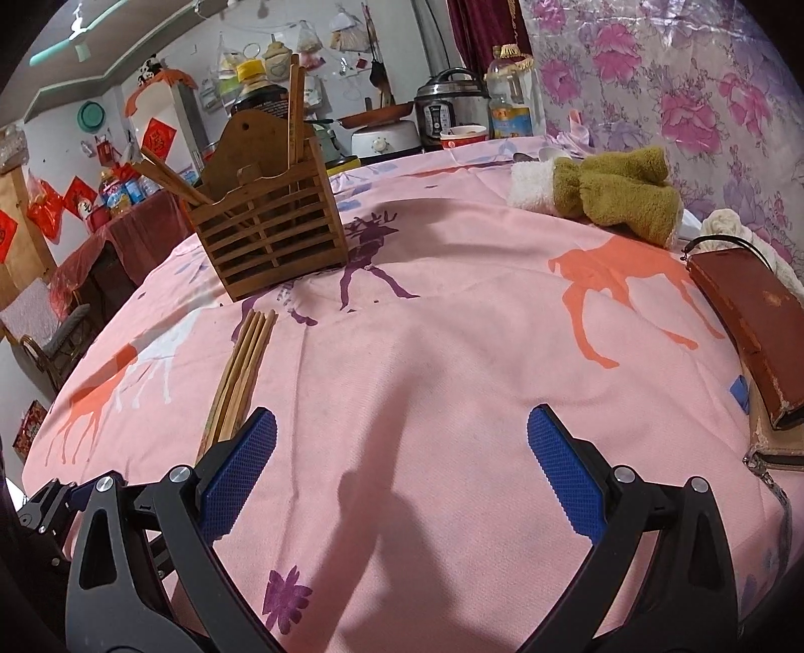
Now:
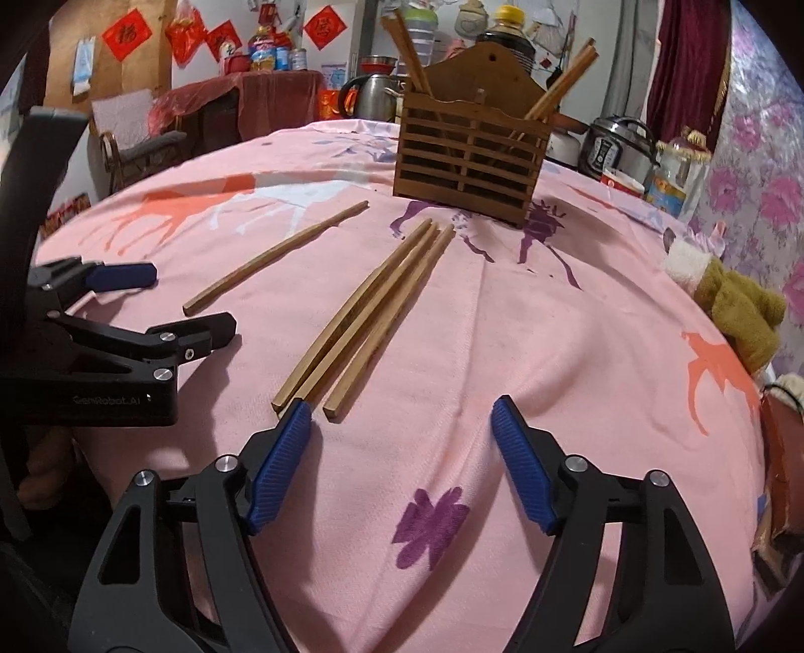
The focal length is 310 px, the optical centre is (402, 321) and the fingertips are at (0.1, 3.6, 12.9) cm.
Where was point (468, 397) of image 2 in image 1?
[300, 479]
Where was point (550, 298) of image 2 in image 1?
[370, 333]
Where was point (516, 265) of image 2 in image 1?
[339, 313]
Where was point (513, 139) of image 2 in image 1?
[294, 192]
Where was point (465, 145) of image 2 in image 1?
[257, 226]
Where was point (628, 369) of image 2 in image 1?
[474, 362]
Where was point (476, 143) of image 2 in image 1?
[264, 219]
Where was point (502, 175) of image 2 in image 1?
[302, 230]
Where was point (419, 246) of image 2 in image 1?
[243, 351]
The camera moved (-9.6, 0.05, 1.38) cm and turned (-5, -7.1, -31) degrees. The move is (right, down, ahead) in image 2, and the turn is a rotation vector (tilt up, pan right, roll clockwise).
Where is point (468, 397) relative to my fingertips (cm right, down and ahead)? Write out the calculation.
Same point in image 1: (300, 479)
Lens distortion: too large to triangulate
Depth by eye ~ 13.5 cm
Right of the camera ~ 3.0 cm
Down from the camera ~ 3.5 cm
Offset = (right, down, depth) - fingertips = (3.0, 3.5, 13.5) - (0.1, 3.6, 12.9) = (2.9, -0.1, 0.6) cm
Would the fingertips close on that exact spot? maybe
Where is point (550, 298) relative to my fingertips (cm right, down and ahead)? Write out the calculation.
Same point in image 1: (370, 333)
Lens distortion: too large to triangulate
Depth by eye ~ 20.0 cm
Right of the camera ~ 10.4 cm
Down from the camera ~ -1.6 cm
Offset = (right, down, depth) - fingertips = (10.4, -1.6, 20.0) - (0.1, 3.6, 12.9) = (10.3, -5.2, 7.1) cm
Would the fingertips close on that exact spot? no
